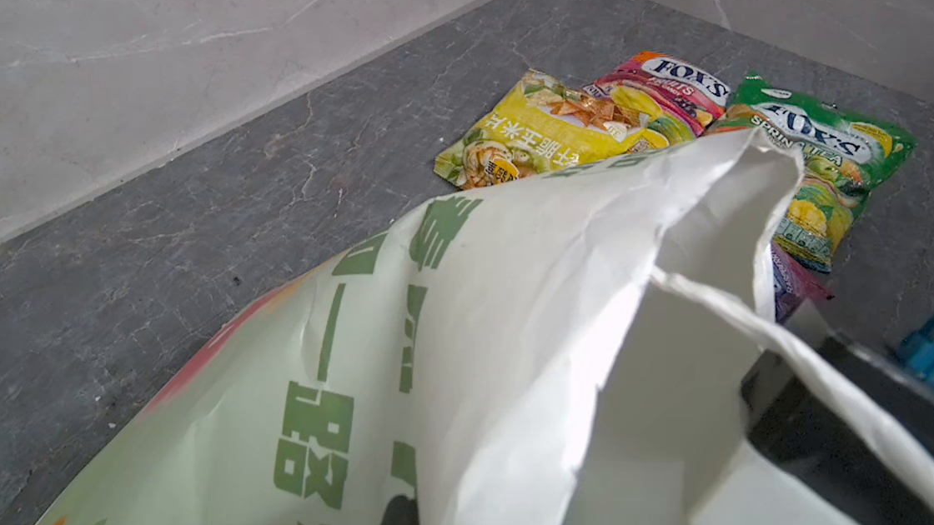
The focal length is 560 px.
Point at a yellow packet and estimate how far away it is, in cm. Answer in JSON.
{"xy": [551, 127], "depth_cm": 46.3}
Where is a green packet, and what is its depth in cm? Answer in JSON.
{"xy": [856, 148], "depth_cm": 44.3}
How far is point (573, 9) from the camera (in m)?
0.70
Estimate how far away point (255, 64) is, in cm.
58.5
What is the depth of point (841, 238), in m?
0.40
